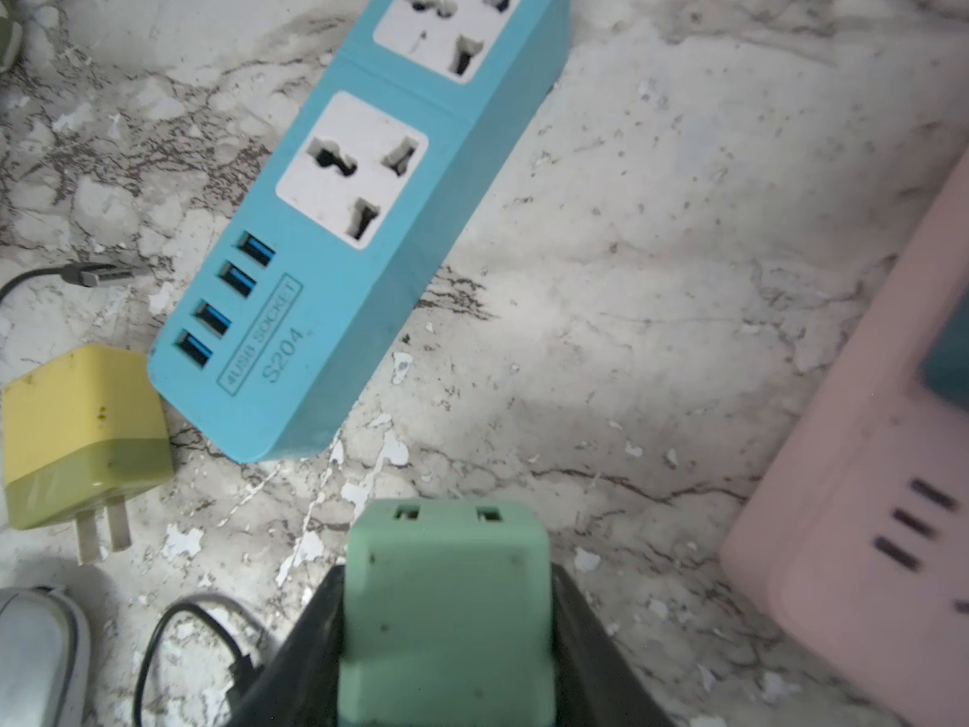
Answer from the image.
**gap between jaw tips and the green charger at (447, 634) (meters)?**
0.022 m

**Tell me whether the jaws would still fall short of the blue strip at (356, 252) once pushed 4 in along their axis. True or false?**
false

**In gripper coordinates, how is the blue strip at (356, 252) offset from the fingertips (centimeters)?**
left by 2.2 cm, up by 6.4 cm, forward by 4.4 cm

